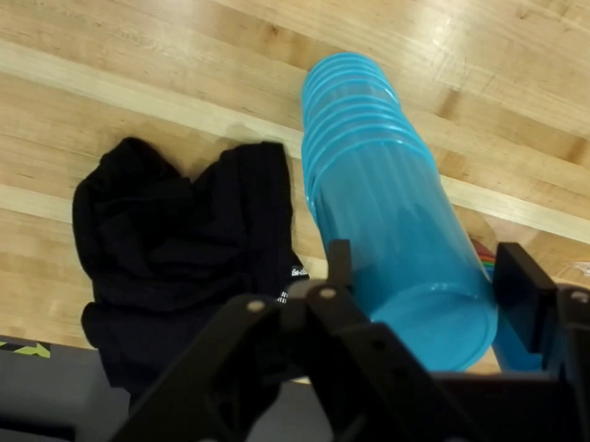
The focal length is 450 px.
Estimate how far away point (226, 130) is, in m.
0.39
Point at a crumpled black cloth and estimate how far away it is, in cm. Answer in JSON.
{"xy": [197, 239], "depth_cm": 36.0}
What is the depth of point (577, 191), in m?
0.46
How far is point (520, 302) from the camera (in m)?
0.15
